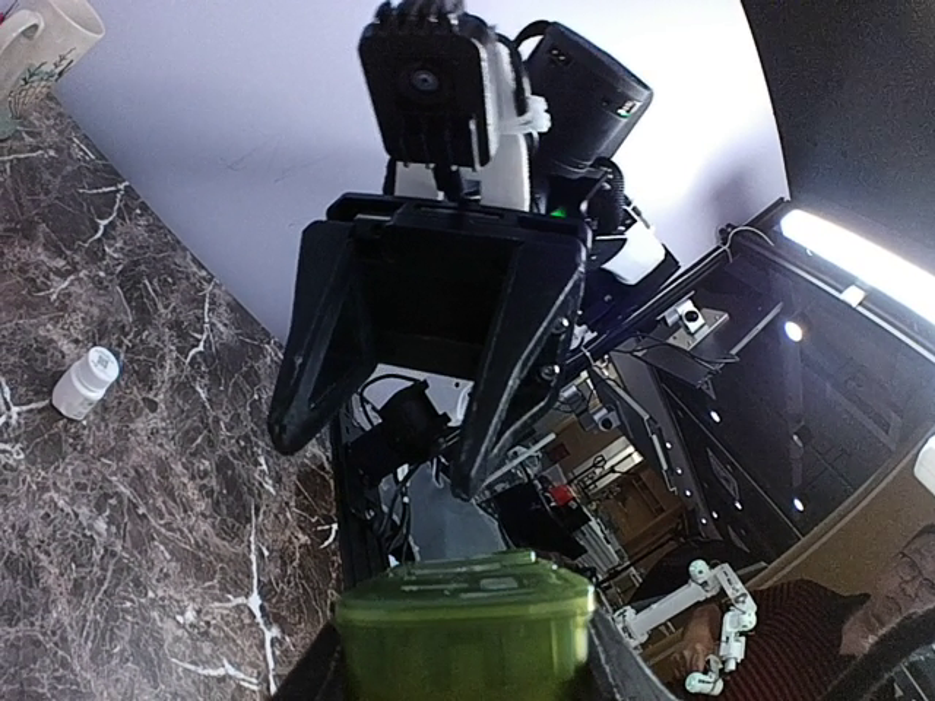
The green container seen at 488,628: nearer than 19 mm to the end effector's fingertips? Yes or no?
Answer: no
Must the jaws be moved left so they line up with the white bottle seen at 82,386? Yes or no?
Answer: yes
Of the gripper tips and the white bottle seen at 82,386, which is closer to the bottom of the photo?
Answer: the gripper tips
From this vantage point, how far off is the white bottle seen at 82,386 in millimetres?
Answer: approx. 256 mm
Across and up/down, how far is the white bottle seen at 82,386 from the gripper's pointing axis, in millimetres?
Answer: left: 238 mm and down: 36 mm
